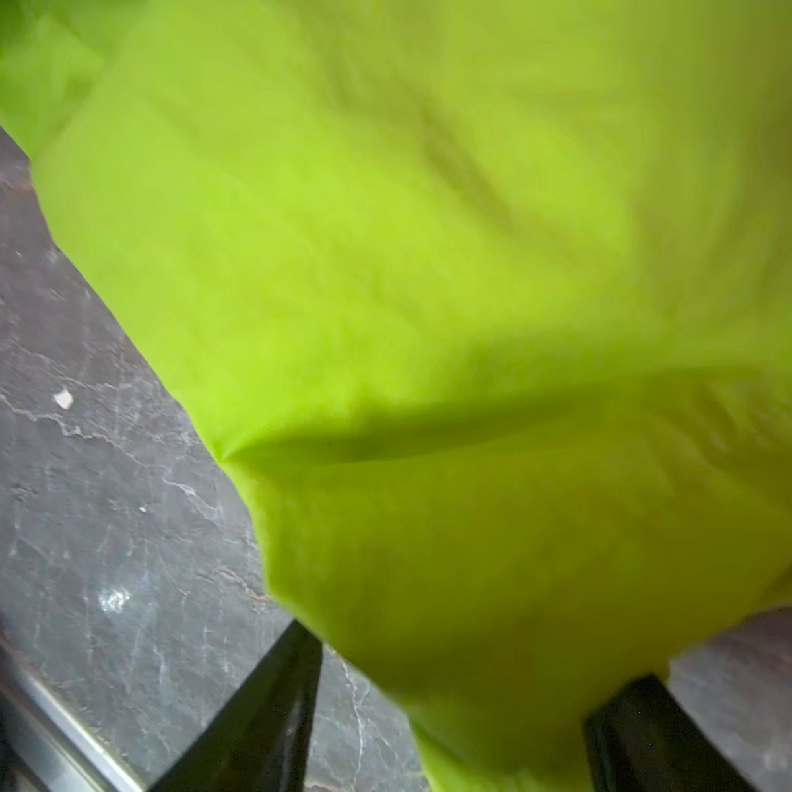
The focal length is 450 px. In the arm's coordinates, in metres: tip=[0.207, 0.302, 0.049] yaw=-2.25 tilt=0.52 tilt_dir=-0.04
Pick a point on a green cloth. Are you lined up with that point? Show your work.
Green cloth: pixel (502, 344)
Spot straight below the gripper: (438, 639)
Offset right in the image ≈ 0.009 m
Offset up in the image ≈ 0.059 m
Image right, in the arm's axes = (cos(yaw), sin(yaw)) = (cos(-2.25), sin(-2.25)) = (-0.628, -0.778)
Image up, in the arm's axes = (-sin(yaw), cos(yaw)) = (0.778, -0.628)
Move = offset right × image right + offset up × image up = 0.009 × (-0.628, -0.778) + 0.059 × (0.778, -0.628) = (0.040, -0.044) m
Goal = tip + move = (0.207, 0.302) + (0.040, -0.044) = (0.247, 0.258) m
Distance to move = √(0.040² + (-0.044)²) = 0.059 m
Lined up (within 0.02 m)? 0.059 ≥ 0.02, so no
